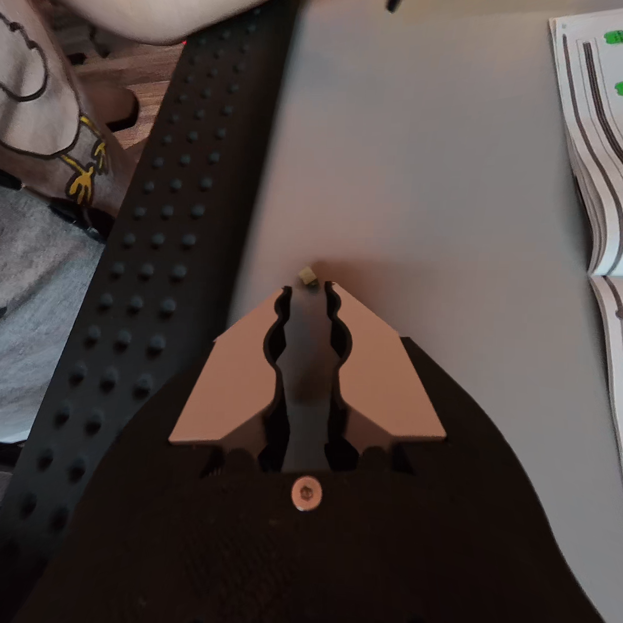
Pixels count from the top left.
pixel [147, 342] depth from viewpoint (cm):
15
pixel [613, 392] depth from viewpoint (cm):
12
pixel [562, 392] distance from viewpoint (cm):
12
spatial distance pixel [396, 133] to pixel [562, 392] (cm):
18
